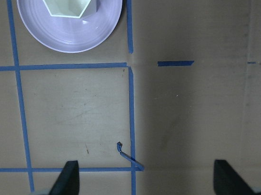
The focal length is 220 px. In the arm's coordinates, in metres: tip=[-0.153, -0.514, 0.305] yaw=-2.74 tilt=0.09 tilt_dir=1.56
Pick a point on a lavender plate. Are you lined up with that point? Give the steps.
Lavender plate: pixel (72, 35)
Going straight down, the gripper lands at: (141, 83)
Gap right in the picture ≈ -0.138 m
Gap up in the picture ≈ 0.101 m
Picture right, in the arm's axes = (cos(yaw), sin(yaw)) = (cos(-2.74), sin(-2.74)) = (-0.920, -0.391)
Picture up, in the arm's axes = (-sin(yaw), cos(yaw)) = (0.391, -0.920)
Move = gap right × picture right + gap up × picture up = -0.138 × (-0.920, -0.391) + 0.101 × (0.391, -0.920) = (0.166, -0.039) m
New position = tip + move = (-0.153, -0.514) + (0.166, -0.039) = (0.013, -0.553) m
Distance to move = √(0.166² + (-0.039)²) = 0.171 m
Lined up (within 0.02 m)? 0.171 ≥ 0.02, so no
